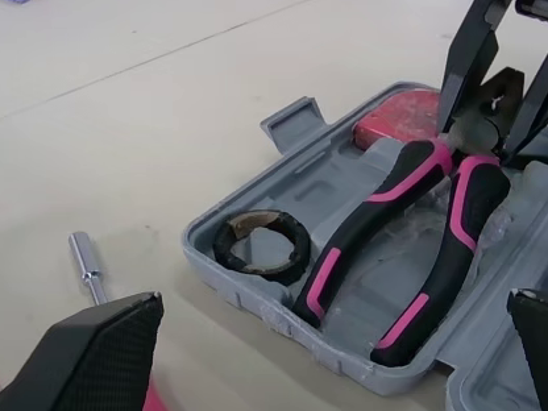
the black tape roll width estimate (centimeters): 5
